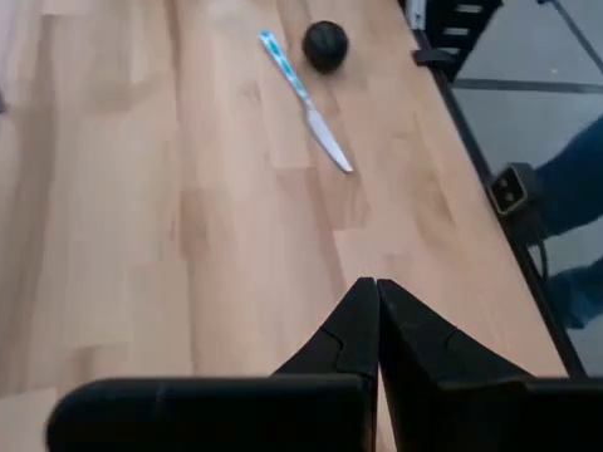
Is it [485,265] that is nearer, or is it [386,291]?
[386,291]

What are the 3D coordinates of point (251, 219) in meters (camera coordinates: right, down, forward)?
(-0.047, -0.007, 0.401)

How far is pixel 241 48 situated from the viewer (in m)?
0.516

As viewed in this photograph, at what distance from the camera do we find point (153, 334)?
0.337 meters

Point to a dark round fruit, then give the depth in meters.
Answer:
[325, 45], 0.487 meters

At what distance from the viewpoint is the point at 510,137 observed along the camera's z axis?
5.762 feet

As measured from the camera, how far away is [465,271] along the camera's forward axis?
1.337ft

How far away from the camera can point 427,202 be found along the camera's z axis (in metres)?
0.443

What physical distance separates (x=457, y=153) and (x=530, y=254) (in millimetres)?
148

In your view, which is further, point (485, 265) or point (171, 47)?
point (171, 47)

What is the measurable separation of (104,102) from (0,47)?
0.422ft

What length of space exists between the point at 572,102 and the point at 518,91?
316mm

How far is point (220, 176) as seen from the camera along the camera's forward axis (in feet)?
1.378

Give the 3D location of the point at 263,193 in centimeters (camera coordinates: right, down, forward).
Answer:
(-3.8, -3.2, 41.7)

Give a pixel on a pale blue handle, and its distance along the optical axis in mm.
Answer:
[305,102], 485 mm

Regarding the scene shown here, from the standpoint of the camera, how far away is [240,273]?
373 mm

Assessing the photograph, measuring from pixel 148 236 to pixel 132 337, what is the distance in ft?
0.296

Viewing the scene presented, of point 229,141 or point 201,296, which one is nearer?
point 201,296

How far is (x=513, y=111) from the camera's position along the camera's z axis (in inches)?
72.88
